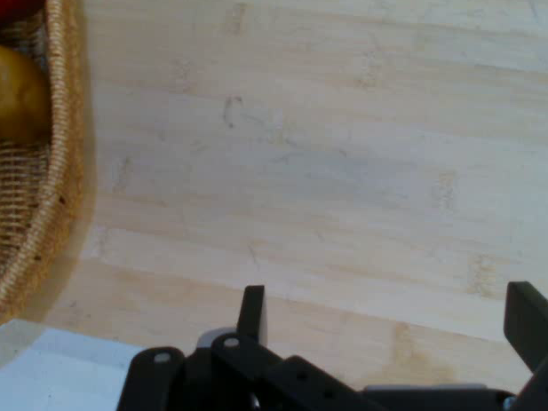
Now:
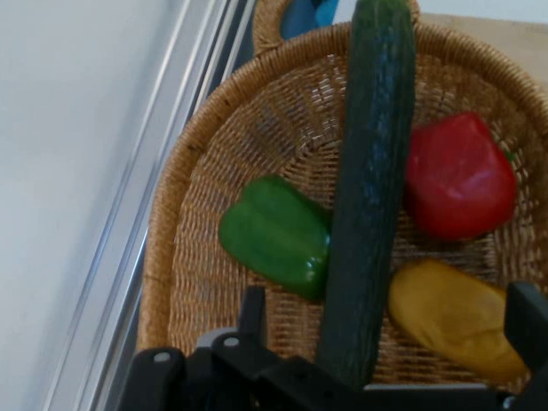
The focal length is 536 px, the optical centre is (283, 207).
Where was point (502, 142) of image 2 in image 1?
out of view
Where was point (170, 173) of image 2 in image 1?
out of view
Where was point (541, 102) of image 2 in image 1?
out of view
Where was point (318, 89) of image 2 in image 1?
out of view
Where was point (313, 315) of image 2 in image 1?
out of view
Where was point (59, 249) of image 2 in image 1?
out of view
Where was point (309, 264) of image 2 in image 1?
out of view
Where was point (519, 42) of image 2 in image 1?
out of view
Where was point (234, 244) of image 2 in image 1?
out of view
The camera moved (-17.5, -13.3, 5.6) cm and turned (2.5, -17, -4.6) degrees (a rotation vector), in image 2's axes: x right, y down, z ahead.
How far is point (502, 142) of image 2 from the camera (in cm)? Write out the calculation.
Match in image 1: out of view, so can't triangulate
Depth ≈ 34.3 cm
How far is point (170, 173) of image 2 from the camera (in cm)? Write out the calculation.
Match in image 1: out of view, so can't triangulate
Depth ≈ 37.3 cm
